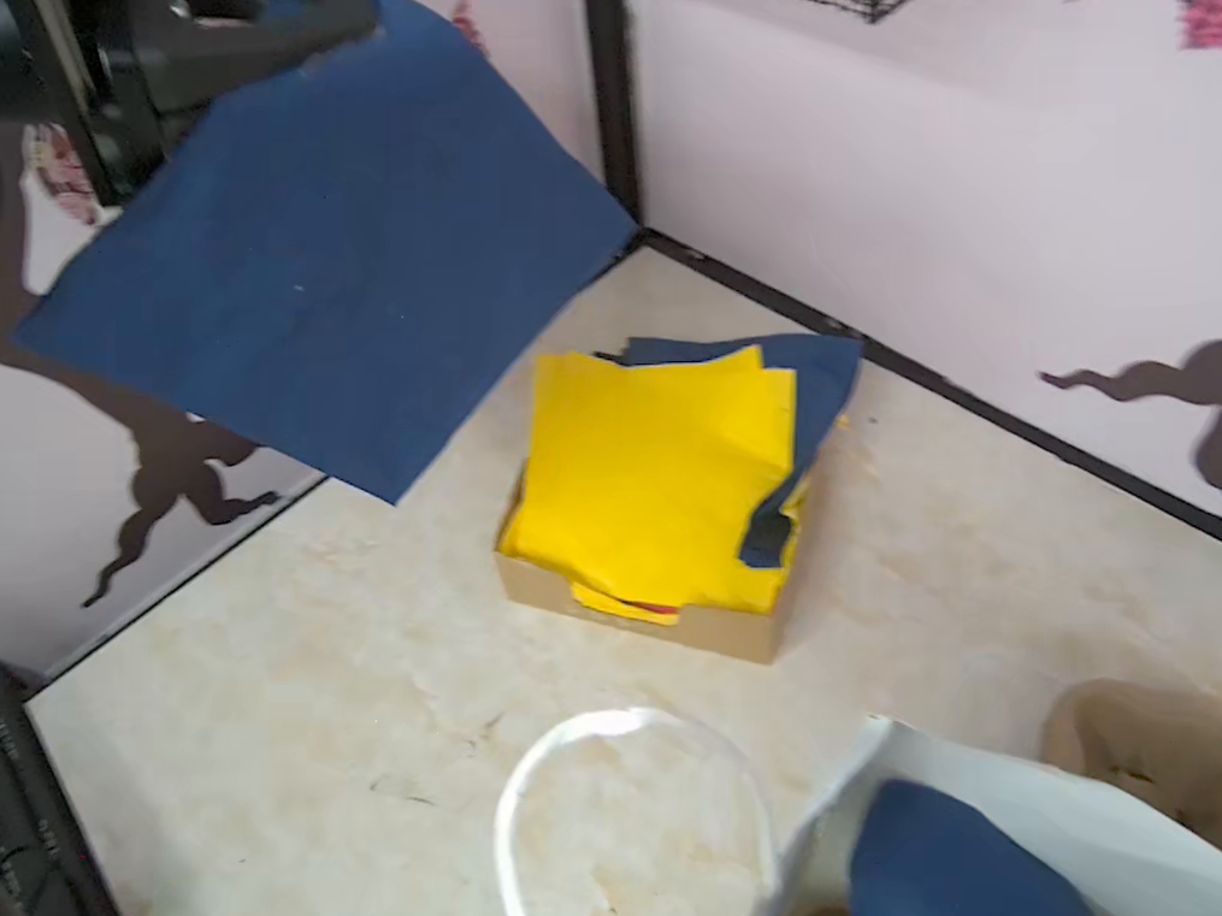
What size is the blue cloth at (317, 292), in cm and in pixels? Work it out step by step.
Physical size ~ 16.1 cm
Opposite edges: (218, 424), (489, 66)
Apparent size = sqrt((489 - 218)**2 + (424 - 66)**2) = 449 px
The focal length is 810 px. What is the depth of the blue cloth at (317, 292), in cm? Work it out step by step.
Distance = focal length * physical size / apparent size = 810 * 16.1 / 449 = 29.0 cm
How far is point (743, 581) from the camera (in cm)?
56.8
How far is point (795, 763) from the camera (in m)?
0.523
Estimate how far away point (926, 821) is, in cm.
27.1
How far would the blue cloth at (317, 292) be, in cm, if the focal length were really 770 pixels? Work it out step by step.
Distance = focal length * physical size / apparent size = 770 * 16.1 / 449 = 27.6 cm
